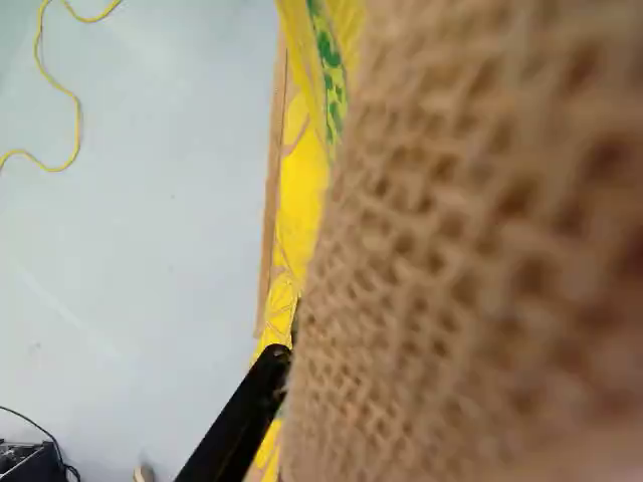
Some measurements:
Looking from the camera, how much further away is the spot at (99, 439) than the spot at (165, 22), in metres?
0.21 metres.
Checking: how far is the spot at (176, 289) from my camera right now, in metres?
1.03 metres.
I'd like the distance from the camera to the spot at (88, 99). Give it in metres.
0.98 metres.
